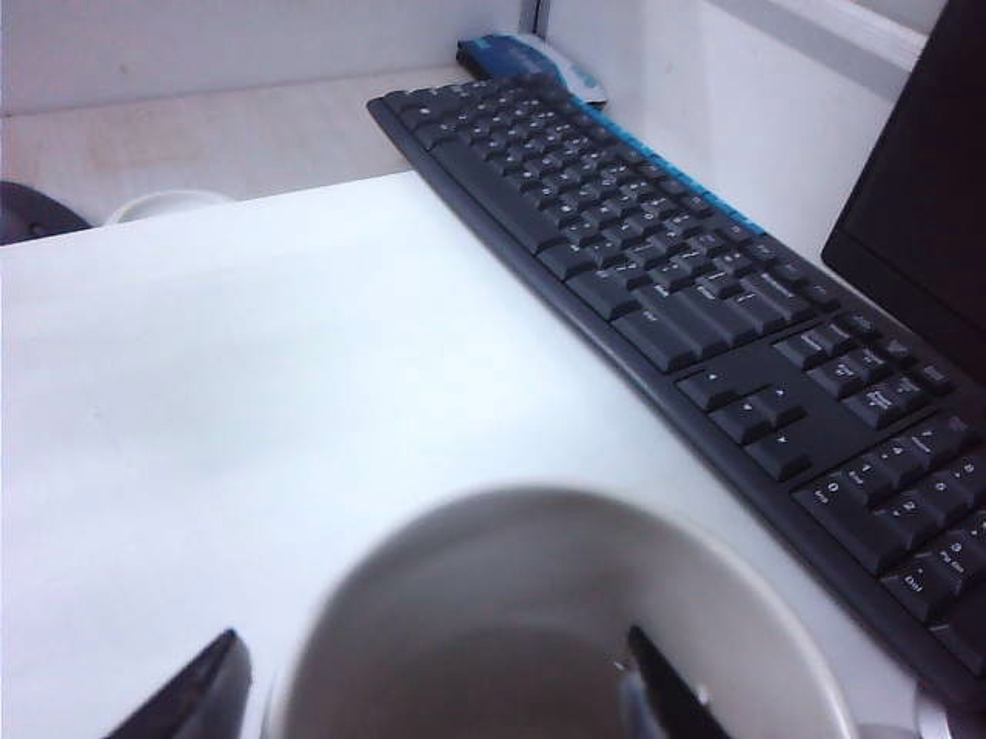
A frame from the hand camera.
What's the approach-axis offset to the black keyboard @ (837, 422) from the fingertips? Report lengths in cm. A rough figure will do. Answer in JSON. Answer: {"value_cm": 17}
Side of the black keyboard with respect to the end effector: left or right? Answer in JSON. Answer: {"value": "right"}
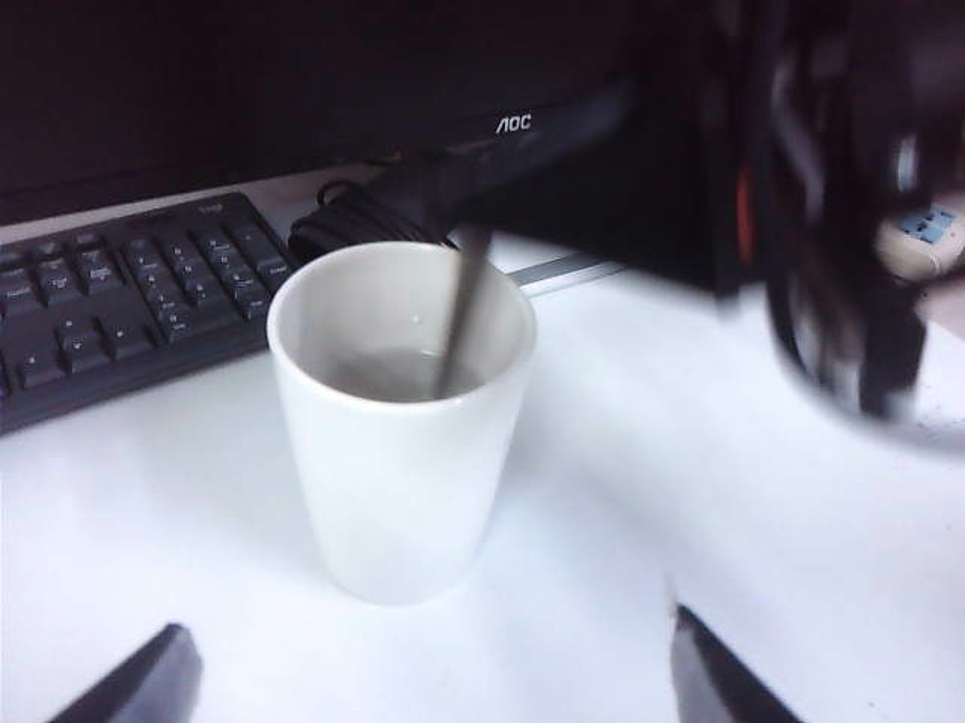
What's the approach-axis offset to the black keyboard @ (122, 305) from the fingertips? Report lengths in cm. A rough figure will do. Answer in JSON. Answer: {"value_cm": 24}
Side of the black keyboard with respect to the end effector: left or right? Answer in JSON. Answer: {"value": "left"}
